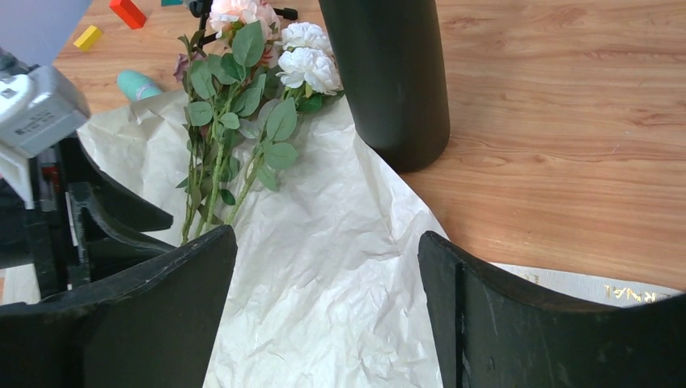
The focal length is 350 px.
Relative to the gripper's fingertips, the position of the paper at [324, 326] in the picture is lower.
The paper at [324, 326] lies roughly 20.6 cm from the fingertips.
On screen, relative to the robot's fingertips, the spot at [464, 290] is lower.
